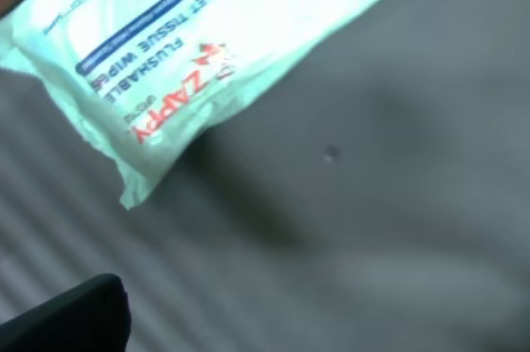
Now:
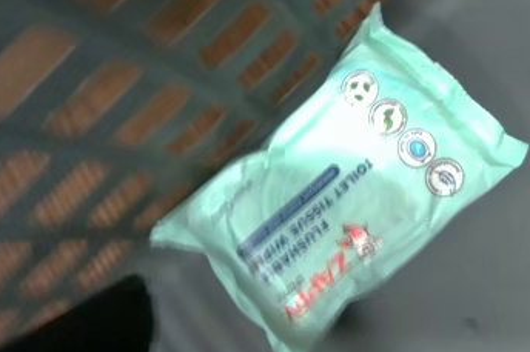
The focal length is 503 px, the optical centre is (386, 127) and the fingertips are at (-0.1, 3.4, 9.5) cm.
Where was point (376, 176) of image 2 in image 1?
out of view
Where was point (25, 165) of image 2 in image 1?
out of view
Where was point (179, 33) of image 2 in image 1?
out of view
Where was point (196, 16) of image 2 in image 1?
out of view
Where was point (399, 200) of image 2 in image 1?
[261, 18]
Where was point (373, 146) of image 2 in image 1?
out of view
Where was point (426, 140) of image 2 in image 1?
out of view
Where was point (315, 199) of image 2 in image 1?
[168, 14]
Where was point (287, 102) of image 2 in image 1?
out of view
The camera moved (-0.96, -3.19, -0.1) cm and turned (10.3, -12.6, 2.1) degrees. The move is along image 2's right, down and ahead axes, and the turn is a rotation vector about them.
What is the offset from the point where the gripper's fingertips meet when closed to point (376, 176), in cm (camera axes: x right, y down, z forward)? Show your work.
Match in image 1: out of view, so can't triangulate
Estimated depth ≈ 19.0 cm
Right of the camera = (x − centre x) × depth / focal length = (376 − 386) × 19.0 / 503 = -0.4 cm
Down from the camera = (y − centre y) × depth / focal length = (176 − 127) × 19.0 / 503 = 1.9 cm
Offset = (right, down, depth) − fingertips = (-0.4, 1.9, 19.0) − (-0.1, 3.4, 9.5) = (-0.3, -1.5, 9.5) cm
Between the fingers? no
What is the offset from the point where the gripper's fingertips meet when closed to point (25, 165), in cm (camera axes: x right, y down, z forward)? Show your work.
Match in image 1: out of view, so can't triangulate
Estimated depth ≈ 13.5 cm
Right of the camera = (x − centre x) × depth / focal length = (25 − 386) × 13.5 / 503 = -9.7 cm
Down from the camera = (y − centre y) × depth / focal length = (165 − 127) × 13.5 / 503 = 1.0 cm
Offset = (right, down, depth) − fingertips = (-9.7, 1.0, 13.5) − (-0.1, 3.4, 9.5) = (-9.6, -2.4, 4.0) cm
Between the fingers? no
